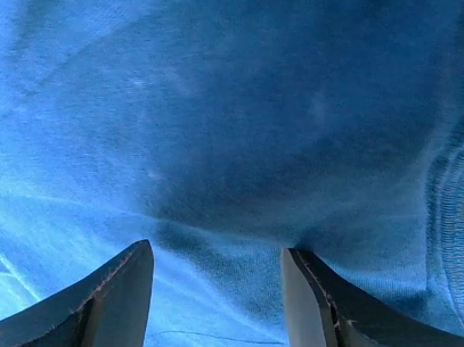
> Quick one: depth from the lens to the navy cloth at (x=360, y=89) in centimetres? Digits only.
10.5
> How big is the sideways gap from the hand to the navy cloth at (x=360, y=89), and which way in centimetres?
right by 3.5
